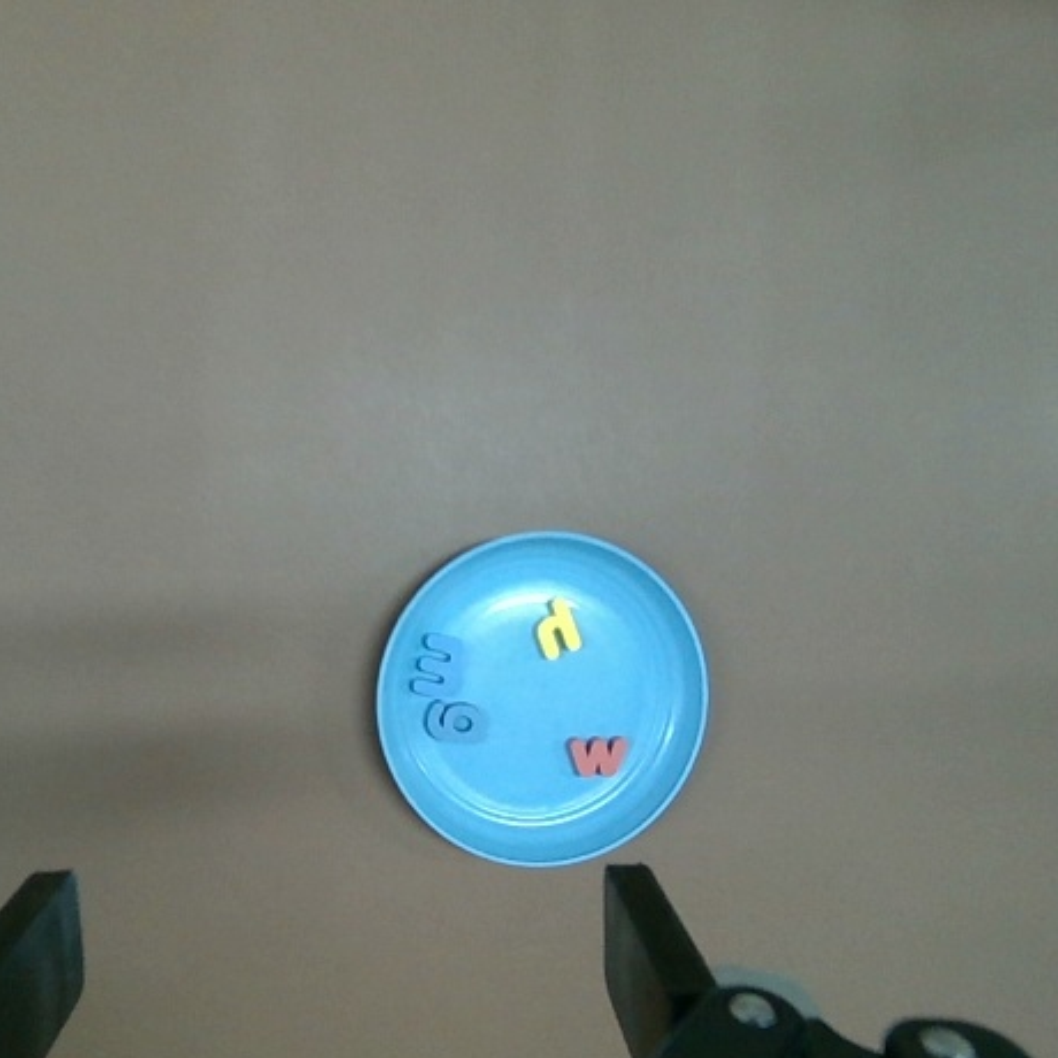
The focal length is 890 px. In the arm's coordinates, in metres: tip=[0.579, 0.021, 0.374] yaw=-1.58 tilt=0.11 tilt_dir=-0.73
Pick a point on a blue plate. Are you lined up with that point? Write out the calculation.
Blue plate: pixel (543, 691)
Going straight down, the gripper lands at: (332, 638)
Error right in the image ≈ 0.128 m
Error up in the image ≈ -0.035 m
Image right, in the arm's axes = (cos(yaw), sin(yaw)) = (cos(-1.58), sin(-1.58)) = (-0.009, -1.000)
Image up, in the arm's axes = (-sin(yaw), cos(yaw)) = (1.000, -0.009)
Move = error right · image right + error up · image up = 0.128 · (-0.009, -1.000) + (-0.035) · (1.000, -0.009) = (-0.036, -0.128) m
New position = tip + move = (0.579, 0.021) + (-0.036, -0.128) = (0.543, -0.107) m
Distance to move = √((-0.036)² + (-0.128)²) = 0.133 m
Lined up (within 0.02 m)? 0.133 ≥ 0.02, so no
